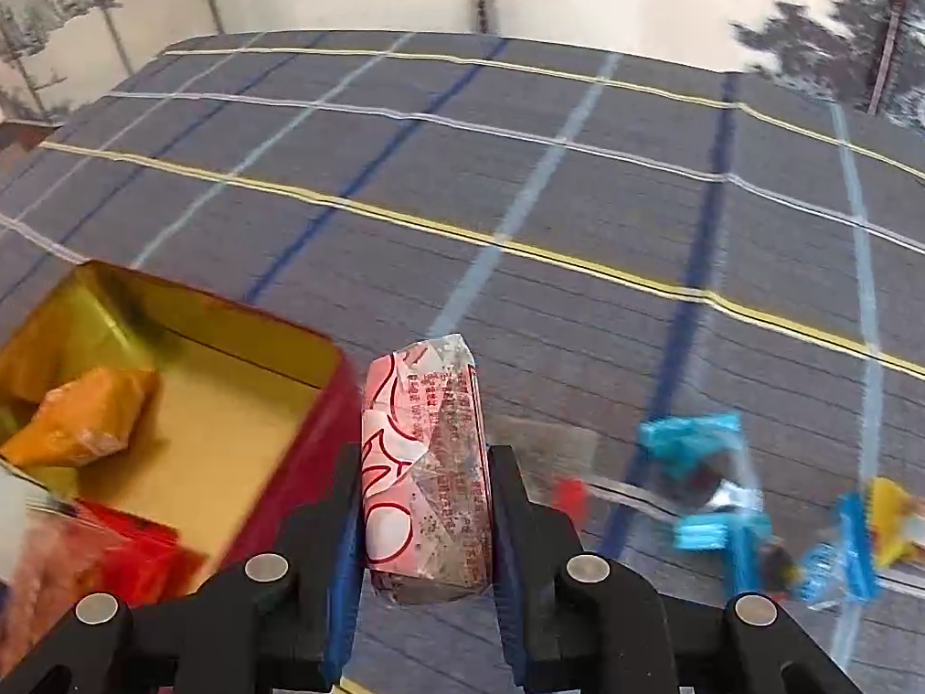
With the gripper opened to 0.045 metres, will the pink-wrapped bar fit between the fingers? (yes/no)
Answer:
yes
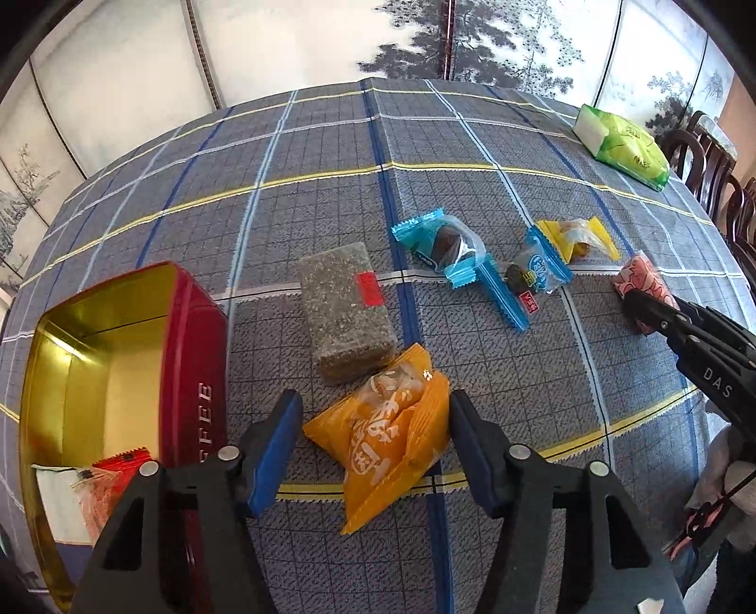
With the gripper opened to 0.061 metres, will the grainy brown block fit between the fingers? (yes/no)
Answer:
yes
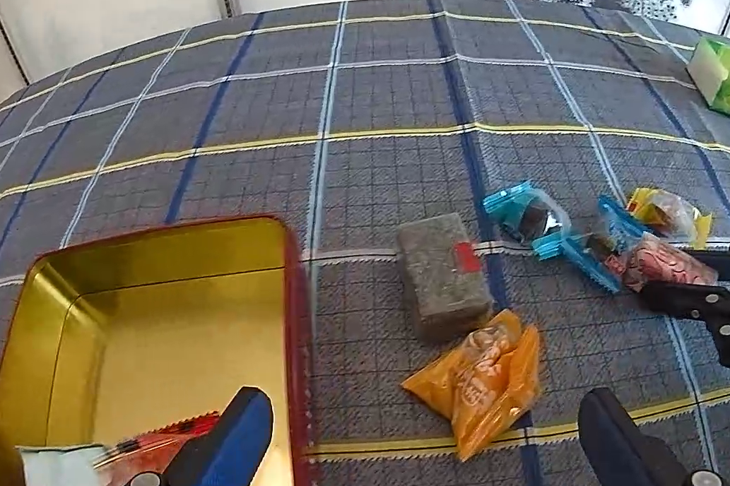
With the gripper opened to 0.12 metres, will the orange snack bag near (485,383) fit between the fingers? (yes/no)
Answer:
yes
